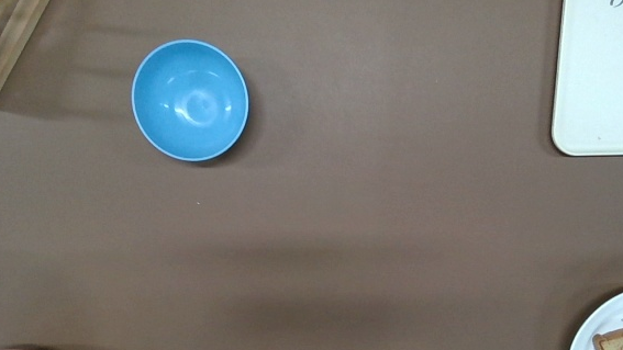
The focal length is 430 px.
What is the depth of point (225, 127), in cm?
53.4
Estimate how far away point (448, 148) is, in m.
0.555
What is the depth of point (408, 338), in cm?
61.0
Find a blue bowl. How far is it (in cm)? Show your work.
Pixel: (189, 89)
Endpoints: (190, 40), (190, 160)
Span in the image = 160 − 40 = 120 px
Actual span ≈ 13.8 cm
Distance from the camera = focal length × actual span ÷ span in the image = 430 × 13.8 ÷ 120 = 49.5 cm
